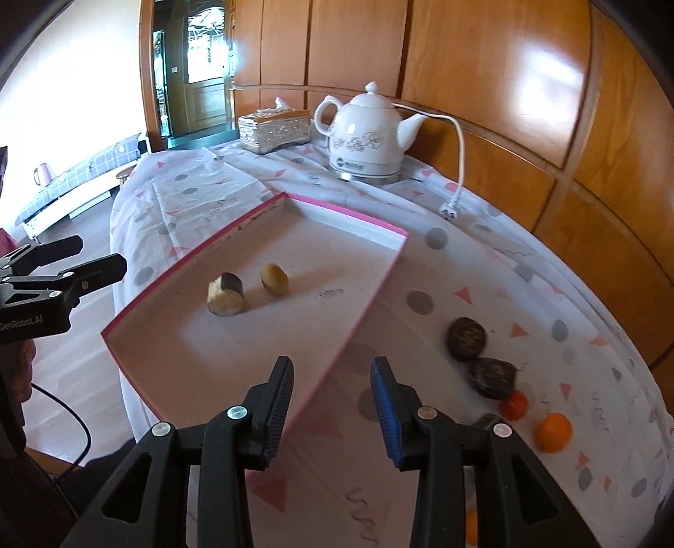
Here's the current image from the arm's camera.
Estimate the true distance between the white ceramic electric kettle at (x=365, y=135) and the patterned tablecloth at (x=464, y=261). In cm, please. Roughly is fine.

roughly 27 centimetres

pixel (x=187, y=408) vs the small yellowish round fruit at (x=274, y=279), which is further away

the small yellowish round fruit at (x=274, y=279)

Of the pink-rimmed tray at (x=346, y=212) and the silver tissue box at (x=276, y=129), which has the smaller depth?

the pink-rimmed tray

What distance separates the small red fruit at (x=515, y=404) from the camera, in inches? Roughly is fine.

roughly 7 inches

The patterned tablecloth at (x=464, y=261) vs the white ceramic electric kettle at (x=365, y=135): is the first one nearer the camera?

yep

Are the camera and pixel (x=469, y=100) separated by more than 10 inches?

yep

